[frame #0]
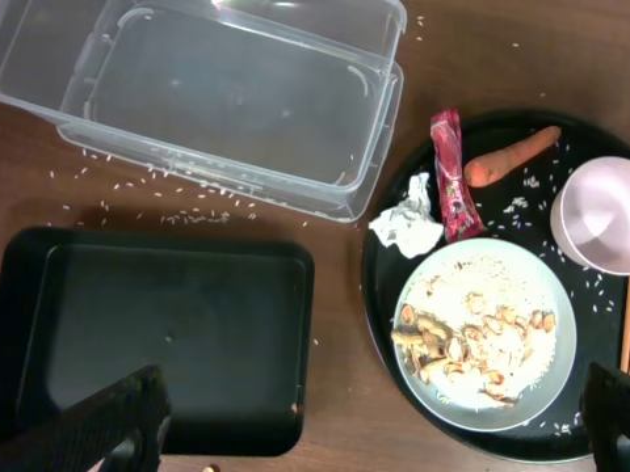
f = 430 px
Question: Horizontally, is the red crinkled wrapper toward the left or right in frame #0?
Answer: right

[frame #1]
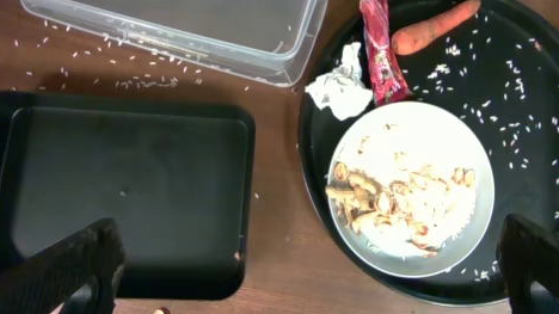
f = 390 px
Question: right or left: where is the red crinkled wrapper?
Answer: right

